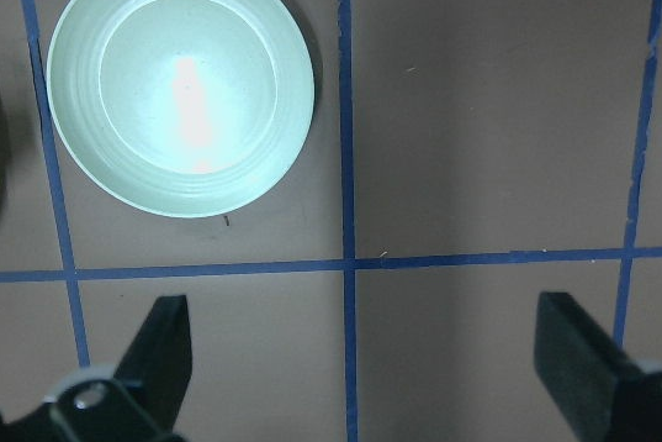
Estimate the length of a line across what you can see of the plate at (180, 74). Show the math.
Real size ~ 19.5 cm
Opposite edges: (47, 83), (312, 83)
Size in the image = 312 - 47 = 265 px
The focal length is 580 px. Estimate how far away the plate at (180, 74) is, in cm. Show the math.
Distance = focal length * real size / size in the image = 580 * 19.5 / 265 = 42.7 cm
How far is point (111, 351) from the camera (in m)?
0.512
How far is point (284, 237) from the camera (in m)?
0.485
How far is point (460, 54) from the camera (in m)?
0.446
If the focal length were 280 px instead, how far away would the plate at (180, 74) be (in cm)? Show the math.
Distance = focal length * real size / size in the image = 280 * 19.5 / 265 = 20.6 cm
